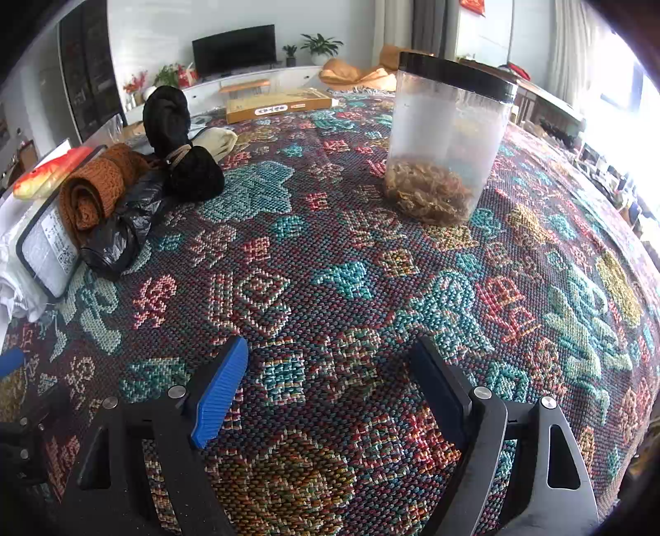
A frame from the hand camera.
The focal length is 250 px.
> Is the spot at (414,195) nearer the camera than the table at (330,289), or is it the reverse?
The table at (330,289)
